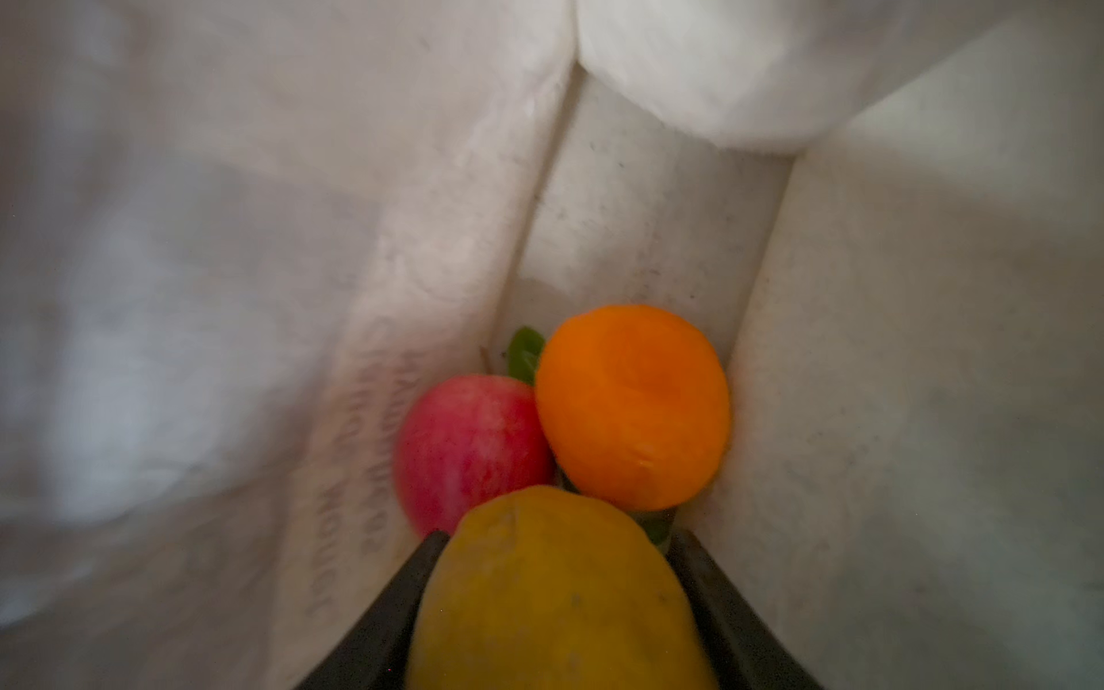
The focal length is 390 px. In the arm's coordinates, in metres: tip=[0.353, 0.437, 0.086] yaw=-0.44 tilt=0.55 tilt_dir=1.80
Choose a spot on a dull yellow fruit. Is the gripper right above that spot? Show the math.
Dull yellow fruit: pixel (555, 597)
Where the gripper would land: (552, 554)
Gap right in the picture ≈ 0.011 m
Gap up in the picture ≈ 0.010 m (measured parallel to the ground, though from here the point appears below the landing spot)
Picture right, in the arm's axes = (cos(yaw), sin(yaw)) = (cos(-0.44), sin(-0.44)) = (0.905, -0.426)
Picture up, in the arm's axes = (-sin(yaw), cos(yaw)) = (0.426, 0.905)
Move = gap right · picture right + gap up · picture up = 0.011 · (0.905, -0.426) + 0.010 · (0.426, 0.905) = (0.014, 0.004) m
Goal = tip + move = (0.353, 0.437) + (0.014, 0.004) = (0.367, 0.441) m
Length of the move = √(0.014² + 0.004²) = 0.015 m
Lined up (within 0.02 m)? 0.015 < 0.02, so yes
